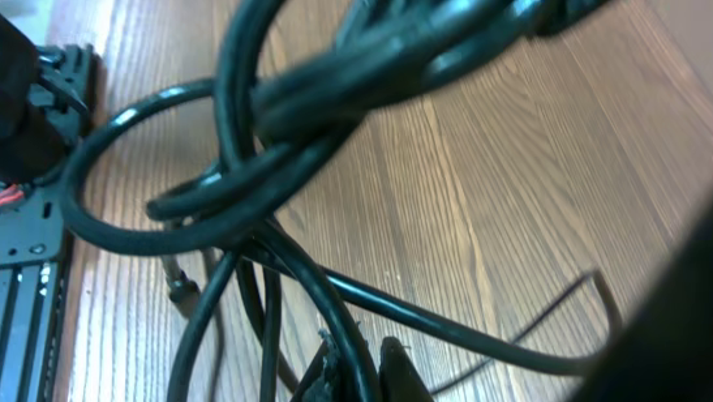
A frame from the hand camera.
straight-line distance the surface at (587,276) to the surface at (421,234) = 16.6 cm
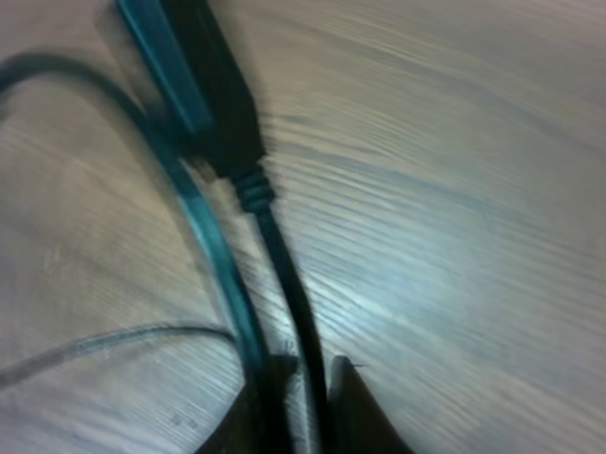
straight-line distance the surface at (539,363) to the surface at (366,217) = 17.0 cm
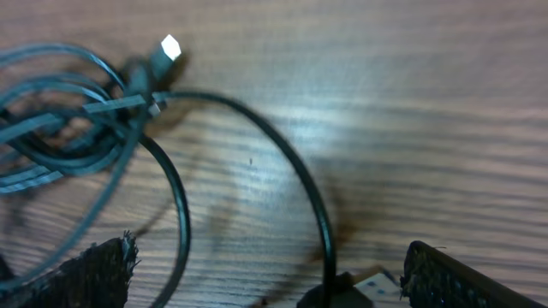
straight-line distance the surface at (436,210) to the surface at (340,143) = 5.4 cm
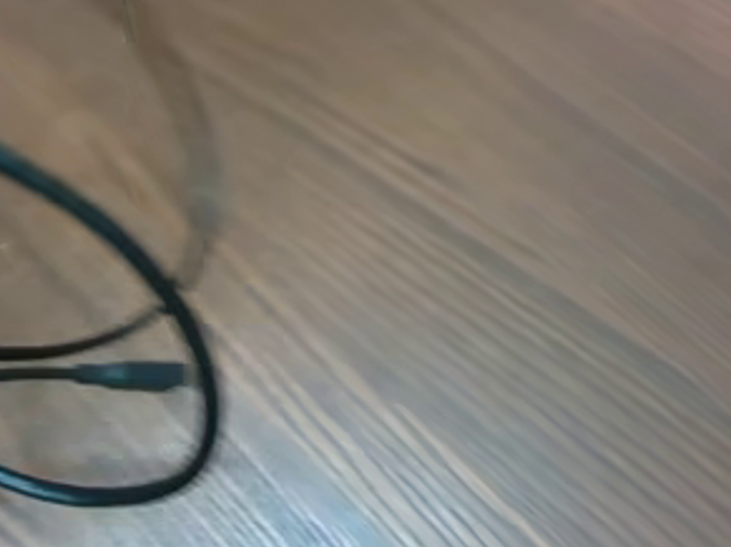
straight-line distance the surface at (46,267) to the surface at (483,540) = 25.9 cm
